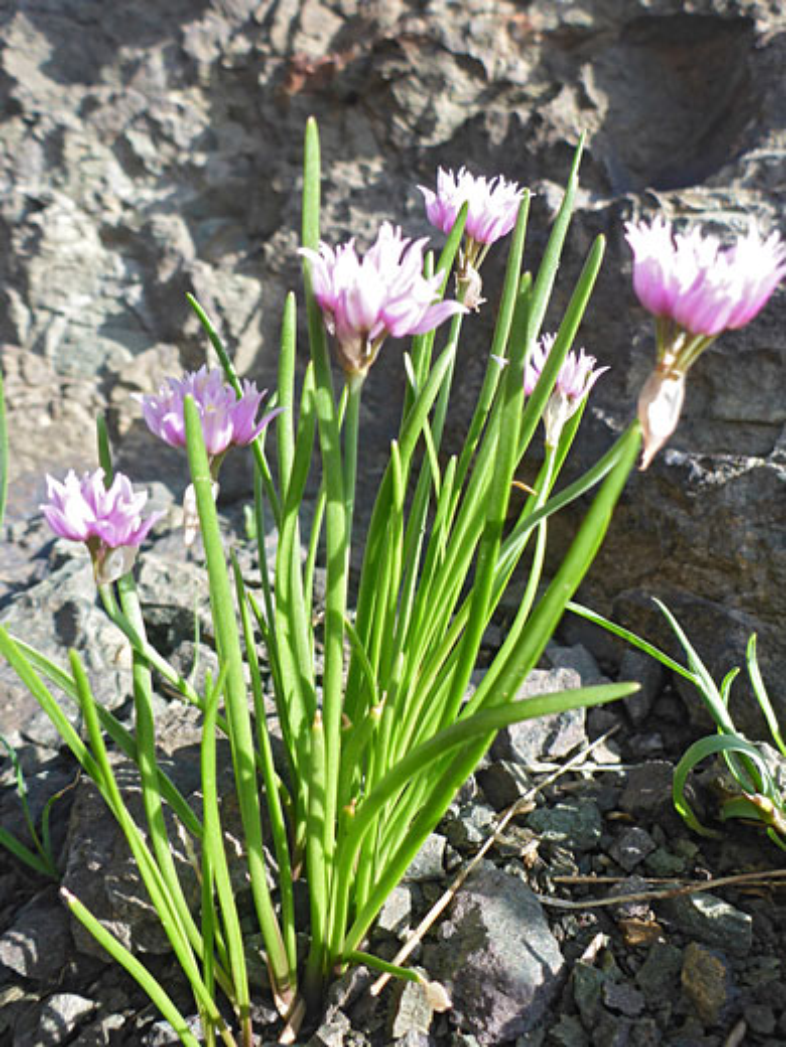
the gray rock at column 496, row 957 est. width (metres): 0.04
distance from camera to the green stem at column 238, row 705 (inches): 11
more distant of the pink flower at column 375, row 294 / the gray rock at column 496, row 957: gray rock
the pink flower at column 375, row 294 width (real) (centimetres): 4
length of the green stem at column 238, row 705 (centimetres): 16
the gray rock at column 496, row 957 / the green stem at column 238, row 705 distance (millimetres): 105
